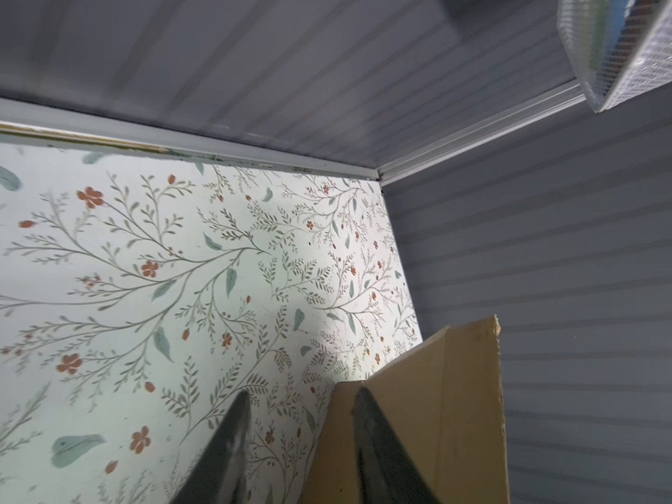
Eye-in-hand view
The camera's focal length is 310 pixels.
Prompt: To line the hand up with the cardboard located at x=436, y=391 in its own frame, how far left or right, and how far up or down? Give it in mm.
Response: 116mm right / 142mm down

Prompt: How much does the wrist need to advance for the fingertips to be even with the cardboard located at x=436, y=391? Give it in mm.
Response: roughly 113mm

